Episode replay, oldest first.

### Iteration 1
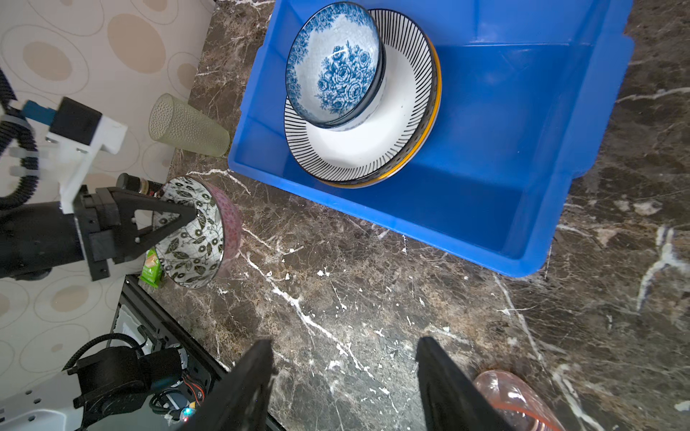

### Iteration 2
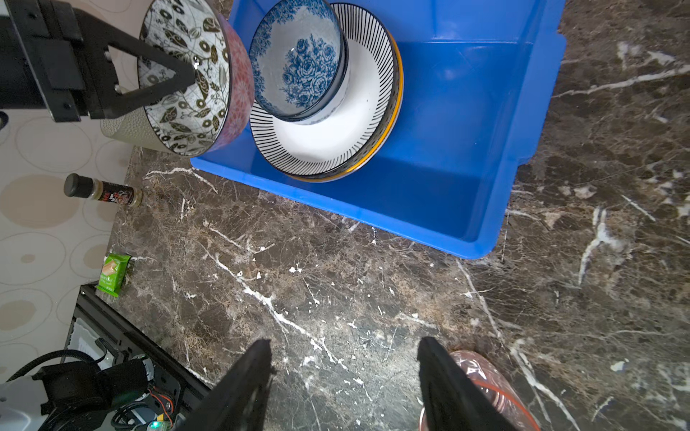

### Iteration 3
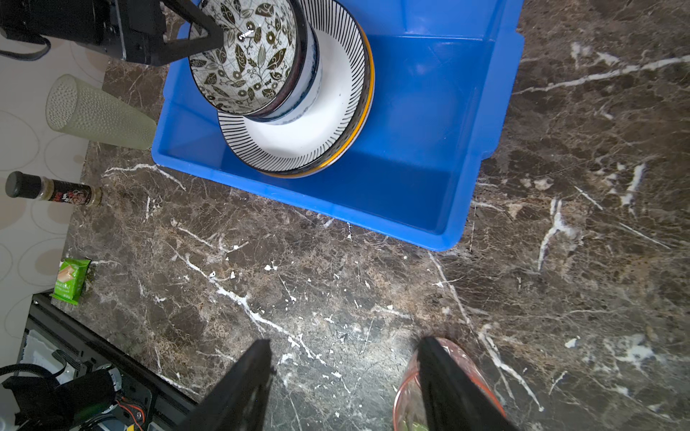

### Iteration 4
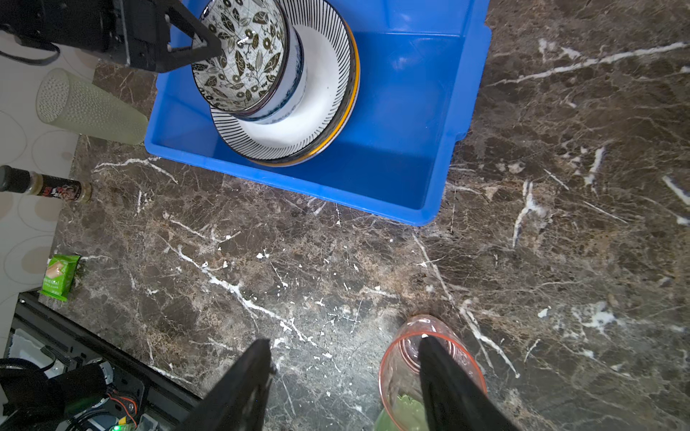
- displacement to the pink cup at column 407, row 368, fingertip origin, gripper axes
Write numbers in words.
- Right by seven centimetres, down by nineteen centimetres, forward by eleven centimetres.
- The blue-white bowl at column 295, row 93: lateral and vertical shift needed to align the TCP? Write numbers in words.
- Left by five centimetres, up by eight centimetres.
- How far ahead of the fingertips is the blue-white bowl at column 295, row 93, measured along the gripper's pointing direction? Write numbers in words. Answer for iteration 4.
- Twenty-three centimetres.
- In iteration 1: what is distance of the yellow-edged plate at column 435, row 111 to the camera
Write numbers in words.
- Twenty-six centimetres.
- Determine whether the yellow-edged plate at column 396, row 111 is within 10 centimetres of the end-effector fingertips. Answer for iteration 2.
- Nope.
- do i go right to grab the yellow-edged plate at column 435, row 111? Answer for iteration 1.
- Yep.
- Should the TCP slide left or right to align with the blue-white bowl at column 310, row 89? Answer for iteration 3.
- Left.
